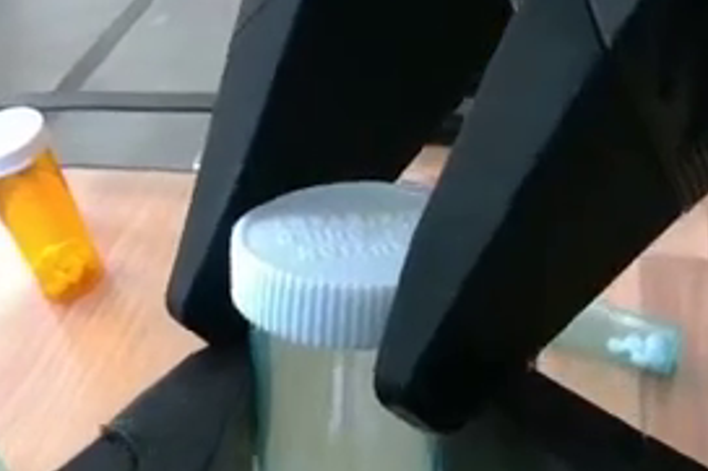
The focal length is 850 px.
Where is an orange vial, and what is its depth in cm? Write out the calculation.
Location: (6, 160)
Endpoints: (4, 220), (69, 188)
Size in pixels = √((69 − 4)² + (220 − 188)²) = 72 px
Real size ≈ 2.2 cm
Distance = focal length × real size / size in pixels = 850 × 2.2 / 72 = 26.0 cm
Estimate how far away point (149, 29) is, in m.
2.753
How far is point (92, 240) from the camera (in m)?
0.284
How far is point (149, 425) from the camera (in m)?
0.076
